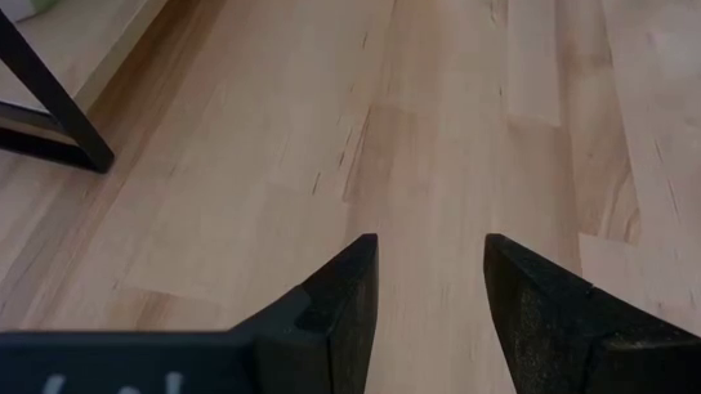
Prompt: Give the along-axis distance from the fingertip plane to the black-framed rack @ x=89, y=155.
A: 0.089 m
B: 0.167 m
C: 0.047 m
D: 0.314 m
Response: A

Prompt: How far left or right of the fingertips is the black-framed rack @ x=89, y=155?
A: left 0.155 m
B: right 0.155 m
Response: A

